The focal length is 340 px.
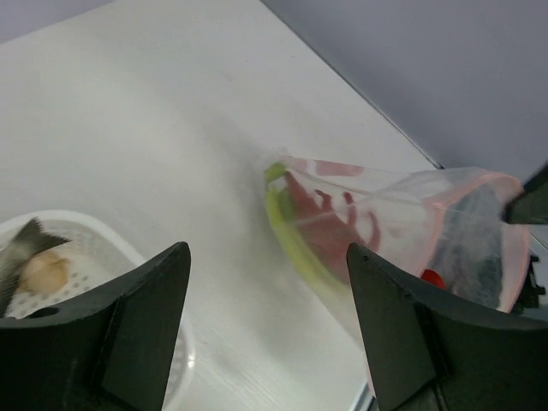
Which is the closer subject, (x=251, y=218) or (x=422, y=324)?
(x=422, y=324)

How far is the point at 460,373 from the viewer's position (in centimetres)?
6.2

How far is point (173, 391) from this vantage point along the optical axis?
32.9 centimetres

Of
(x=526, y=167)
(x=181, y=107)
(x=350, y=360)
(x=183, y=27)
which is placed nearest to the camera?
(x=350, y=360)

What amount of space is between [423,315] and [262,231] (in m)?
0.433

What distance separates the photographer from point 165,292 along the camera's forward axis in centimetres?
11.3

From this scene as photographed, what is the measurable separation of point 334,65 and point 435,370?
2.595 ft

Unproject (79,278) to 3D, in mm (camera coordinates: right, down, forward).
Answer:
(-230, 82, 387)

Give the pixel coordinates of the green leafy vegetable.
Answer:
[287, 226]

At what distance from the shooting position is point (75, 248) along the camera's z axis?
1.273 feet

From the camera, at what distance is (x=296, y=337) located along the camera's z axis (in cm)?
46.7

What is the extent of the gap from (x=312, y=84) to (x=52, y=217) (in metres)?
0.522

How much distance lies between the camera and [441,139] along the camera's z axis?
2.517 ft

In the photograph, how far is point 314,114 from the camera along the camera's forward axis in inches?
25.30

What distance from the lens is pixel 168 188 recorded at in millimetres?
474

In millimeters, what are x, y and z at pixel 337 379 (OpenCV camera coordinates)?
(88, 242, 468)

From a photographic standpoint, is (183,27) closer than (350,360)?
No

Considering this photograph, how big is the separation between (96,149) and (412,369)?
48.2cm
